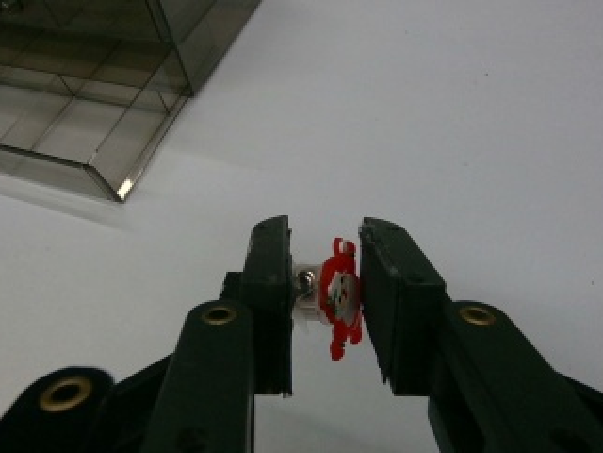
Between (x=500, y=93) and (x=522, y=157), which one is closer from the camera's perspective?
(x=522, y=157)

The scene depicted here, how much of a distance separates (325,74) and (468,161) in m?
0.104

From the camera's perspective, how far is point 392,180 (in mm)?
208

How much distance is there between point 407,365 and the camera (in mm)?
74

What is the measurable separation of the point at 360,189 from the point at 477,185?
0.057 m

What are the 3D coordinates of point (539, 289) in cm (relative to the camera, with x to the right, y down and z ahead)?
(9.9, 2.6, 17.2)

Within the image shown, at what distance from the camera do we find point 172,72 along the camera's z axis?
23.3 centimetres

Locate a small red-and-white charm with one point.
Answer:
[342,299]

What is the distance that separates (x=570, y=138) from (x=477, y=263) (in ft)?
0.309

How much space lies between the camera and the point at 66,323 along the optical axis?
0.179m

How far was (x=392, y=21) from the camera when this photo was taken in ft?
0.920

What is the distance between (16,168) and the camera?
8.59 inches

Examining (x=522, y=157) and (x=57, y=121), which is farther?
(x=57, y=121)

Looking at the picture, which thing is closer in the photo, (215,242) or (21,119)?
(215,242)

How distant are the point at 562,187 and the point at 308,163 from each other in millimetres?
124

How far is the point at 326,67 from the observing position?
261mm

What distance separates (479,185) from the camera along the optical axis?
20.2 centimetres

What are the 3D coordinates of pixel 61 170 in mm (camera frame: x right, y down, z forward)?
(-120, -28, 201)
